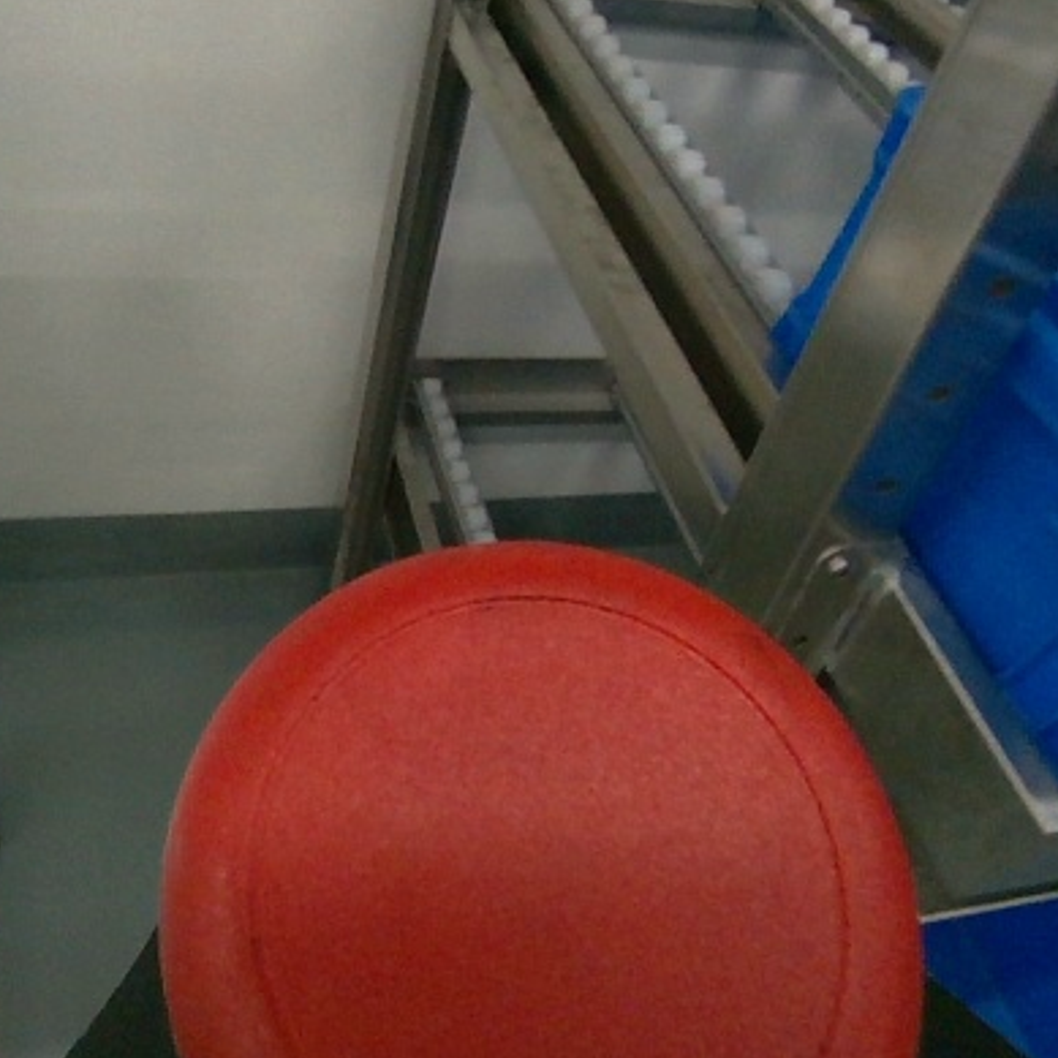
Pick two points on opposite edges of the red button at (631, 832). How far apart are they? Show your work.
Physical size ≈ 4.5 cm
Opposite edges: (169, 832), (898, 832)
Size in the image = 898 - 169 = 729 px
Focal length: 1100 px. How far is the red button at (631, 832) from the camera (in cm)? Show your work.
Distance from the camera = focal length · physical size / size in the image = 1100 · 4.5 / 729 = 6.8 cm
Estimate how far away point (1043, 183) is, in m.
0.39
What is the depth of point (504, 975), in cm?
6.8
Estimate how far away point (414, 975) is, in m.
0.07
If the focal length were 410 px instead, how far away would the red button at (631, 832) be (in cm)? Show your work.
Distance from the camera = focal length · physical size / size in the image = 410 · 4.5 / 729 = 2.5 cm
